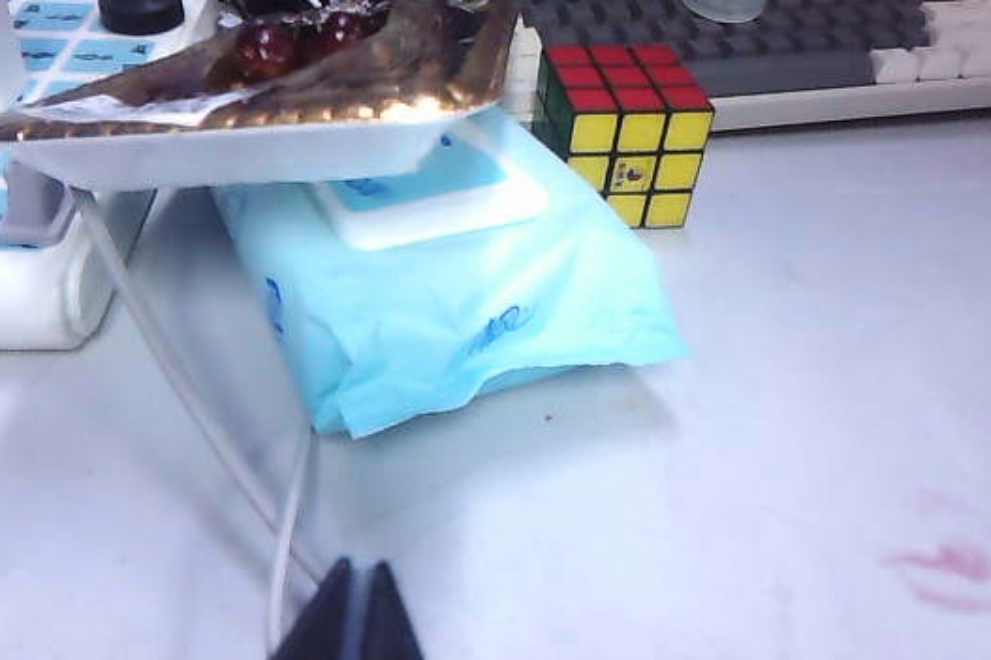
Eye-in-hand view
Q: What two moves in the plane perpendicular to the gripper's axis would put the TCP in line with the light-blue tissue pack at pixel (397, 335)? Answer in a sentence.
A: It's 6 mm to the left and 66 mm down in the gripper's frame.
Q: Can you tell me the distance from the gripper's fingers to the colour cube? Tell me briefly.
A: Close to 249 mm.
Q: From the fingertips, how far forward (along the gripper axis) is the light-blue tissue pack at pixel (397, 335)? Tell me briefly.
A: 134 mm from the fingertips.
